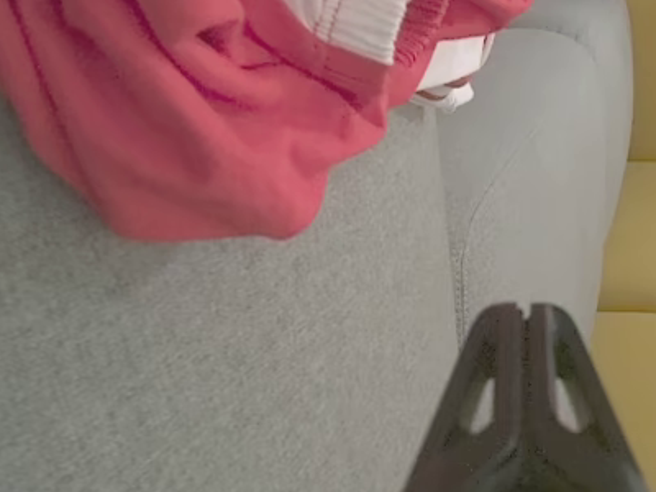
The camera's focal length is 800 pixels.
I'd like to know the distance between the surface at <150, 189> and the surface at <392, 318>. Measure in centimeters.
18.3 cm
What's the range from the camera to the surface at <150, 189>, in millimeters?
152 mm
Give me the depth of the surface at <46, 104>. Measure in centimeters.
14.5 cm
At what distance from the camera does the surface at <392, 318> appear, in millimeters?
321 mm
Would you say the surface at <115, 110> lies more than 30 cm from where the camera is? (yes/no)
No
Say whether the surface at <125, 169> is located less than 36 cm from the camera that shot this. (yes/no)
Yes
